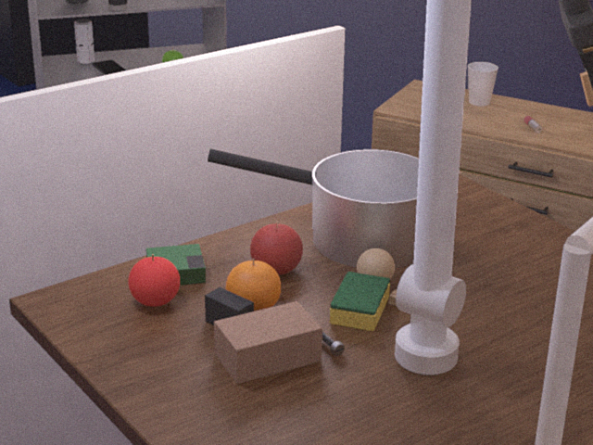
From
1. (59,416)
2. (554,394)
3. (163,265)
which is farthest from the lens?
(59,416)

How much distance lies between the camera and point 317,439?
131.0 cm

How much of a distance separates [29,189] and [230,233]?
0.38 metres

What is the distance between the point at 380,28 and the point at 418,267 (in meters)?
4.06

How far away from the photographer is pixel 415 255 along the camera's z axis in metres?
1.39

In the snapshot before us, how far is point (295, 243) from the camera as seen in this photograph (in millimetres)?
1627

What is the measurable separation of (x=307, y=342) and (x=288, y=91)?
0.83 metres

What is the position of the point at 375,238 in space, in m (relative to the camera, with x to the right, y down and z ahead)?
(0.120, 0.025, 1.653)

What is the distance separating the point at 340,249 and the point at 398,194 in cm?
19.3

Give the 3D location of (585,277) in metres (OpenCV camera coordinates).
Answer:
(0.289, 0.055, 1.090)

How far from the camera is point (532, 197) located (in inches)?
108.98

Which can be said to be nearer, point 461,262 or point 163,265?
point 163,265

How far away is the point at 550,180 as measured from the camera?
2724 millimetres

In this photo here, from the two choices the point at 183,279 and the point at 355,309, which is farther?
the point at 183,279

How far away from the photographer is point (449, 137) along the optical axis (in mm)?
1284

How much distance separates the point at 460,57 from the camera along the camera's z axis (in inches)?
48.74

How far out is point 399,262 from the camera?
1.68 metres

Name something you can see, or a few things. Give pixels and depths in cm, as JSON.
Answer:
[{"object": "box", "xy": [268, 341], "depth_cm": 140.2}, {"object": "pot", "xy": [348, 218], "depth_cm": 164.9}]
